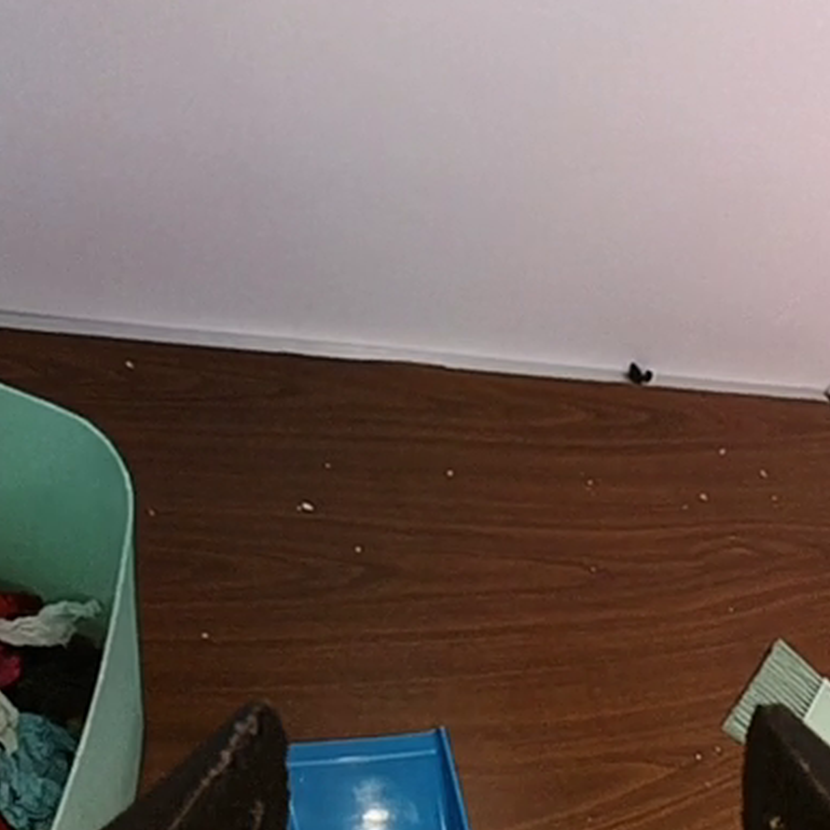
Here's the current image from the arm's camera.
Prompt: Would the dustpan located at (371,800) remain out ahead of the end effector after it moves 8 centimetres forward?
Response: Yes.

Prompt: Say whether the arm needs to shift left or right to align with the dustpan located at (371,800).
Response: left

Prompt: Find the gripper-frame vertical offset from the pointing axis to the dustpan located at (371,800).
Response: Down by 34.7 centimetres.

